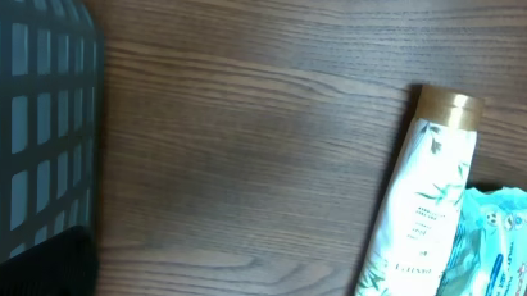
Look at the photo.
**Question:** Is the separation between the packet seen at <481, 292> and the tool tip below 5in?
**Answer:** no

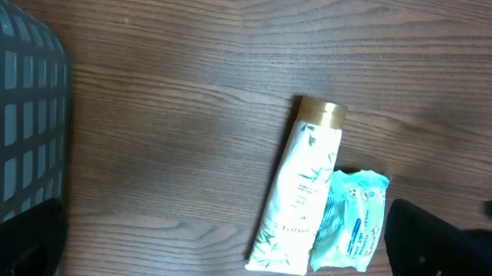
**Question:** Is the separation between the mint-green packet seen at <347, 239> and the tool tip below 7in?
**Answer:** no

